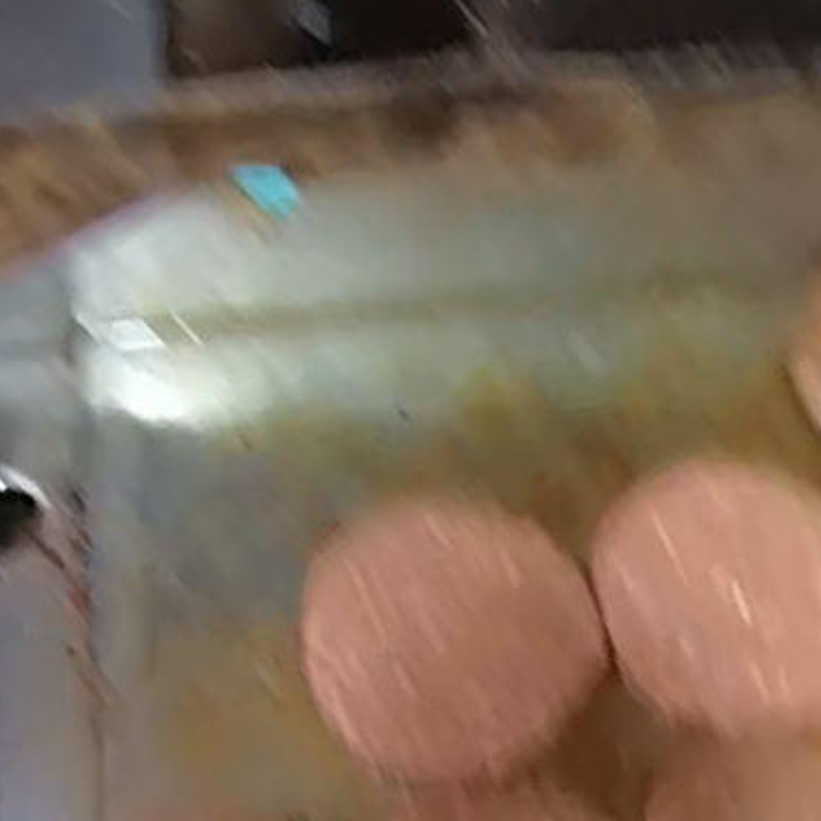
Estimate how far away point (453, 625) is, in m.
0.507
